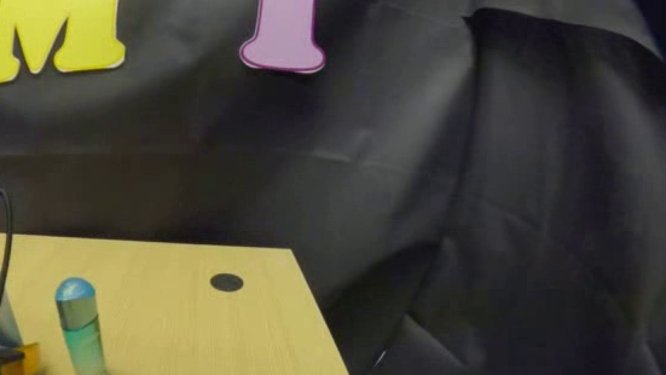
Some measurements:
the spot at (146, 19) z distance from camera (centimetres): 55.9
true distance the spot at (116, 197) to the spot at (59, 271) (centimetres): 20.5
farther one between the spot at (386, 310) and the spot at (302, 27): spot at (386, 310)
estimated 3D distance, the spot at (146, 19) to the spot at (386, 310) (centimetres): 94.6
